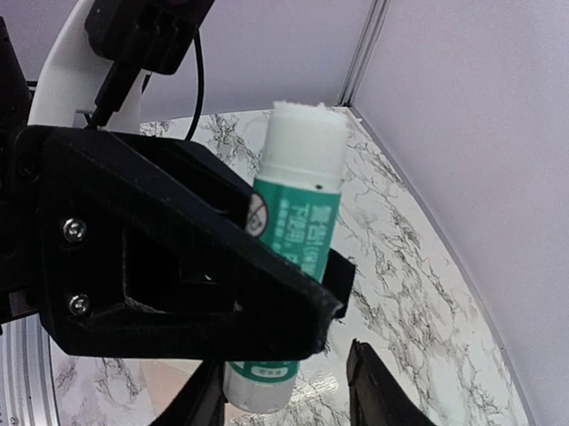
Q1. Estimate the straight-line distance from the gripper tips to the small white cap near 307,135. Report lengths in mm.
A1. That's about 76 mm.

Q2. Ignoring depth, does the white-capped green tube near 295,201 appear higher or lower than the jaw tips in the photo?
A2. In the photo, the white-capped green tube near 295,201 appears higher than the jaw tips.

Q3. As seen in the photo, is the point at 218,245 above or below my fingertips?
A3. In the photo, the point at 218,245 is above the fingertips.

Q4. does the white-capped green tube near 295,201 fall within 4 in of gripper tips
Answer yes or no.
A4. Yes

